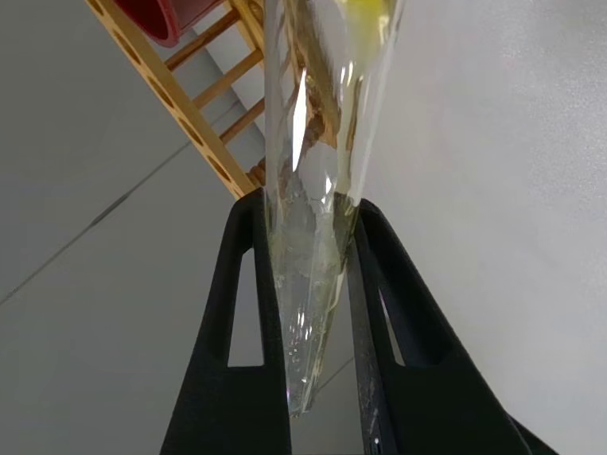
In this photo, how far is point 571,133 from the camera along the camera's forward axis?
193mm

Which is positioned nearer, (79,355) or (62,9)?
(62,9)

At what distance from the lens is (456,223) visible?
32.8 centimetres

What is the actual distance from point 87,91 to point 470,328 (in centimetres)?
40.5

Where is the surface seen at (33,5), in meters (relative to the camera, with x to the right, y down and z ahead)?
(-0.225, -0.184, 0.408)

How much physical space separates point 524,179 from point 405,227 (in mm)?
176

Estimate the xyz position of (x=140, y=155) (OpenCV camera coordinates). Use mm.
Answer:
(-164, -72, 503)

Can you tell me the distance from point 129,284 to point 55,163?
15.2 cm

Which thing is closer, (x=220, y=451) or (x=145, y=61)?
(x=220, y=451)

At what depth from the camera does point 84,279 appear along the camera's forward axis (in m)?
0.52

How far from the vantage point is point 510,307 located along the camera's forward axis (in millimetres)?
357

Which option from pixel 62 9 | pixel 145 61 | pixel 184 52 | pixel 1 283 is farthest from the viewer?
pixel 1 283

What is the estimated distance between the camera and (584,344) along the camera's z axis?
308 mm

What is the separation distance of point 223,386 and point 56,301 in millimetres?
493

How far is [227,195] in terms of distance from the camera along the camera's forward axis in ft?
1.88

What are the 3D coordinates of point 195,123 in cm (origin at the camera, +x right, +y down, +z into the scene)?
(-6.1, -5.8, 28.3)

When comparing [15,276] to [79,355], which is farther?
[79,355]

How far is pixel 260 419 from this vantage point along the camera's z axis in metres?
0.07

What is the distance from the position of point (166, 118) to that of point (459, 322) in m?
0.34

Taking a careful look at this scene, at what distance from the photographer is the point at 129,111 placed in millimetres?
482

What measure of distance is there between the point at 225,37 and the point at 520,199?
11.06 inches

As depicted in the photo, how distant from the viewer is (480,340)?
46.9 cm

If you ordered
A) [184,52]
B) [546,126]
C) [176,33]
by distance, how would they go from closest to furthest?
[176,33], [546,126], [184,52]
